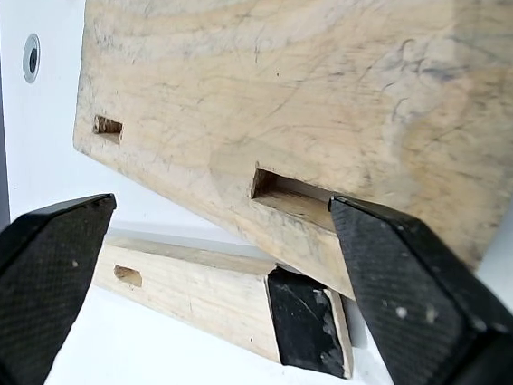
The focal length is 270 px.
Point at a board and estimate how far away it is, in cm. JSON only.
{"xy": [268, 309], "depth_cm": 11.9}
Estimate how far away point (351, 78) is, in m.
0.096
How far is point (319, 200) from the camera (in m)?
0.105
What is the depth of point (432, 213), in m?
0.079
